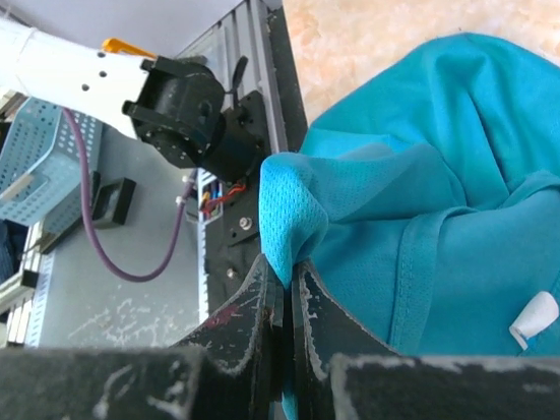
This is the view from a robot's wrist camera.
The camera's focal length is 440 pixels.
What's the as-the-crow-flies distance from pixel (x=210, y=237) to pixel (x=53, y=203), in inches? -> 16.2
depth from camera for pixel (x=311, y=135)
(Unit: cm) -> 44.8
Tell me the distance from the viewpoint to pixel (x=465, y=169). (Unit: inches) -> 12.6
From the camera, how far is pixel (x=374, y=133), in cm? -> 40.5
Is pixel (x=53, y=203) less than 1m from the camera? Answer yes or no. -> Yes
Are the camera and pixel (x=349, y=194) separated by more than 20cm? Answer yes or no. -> No
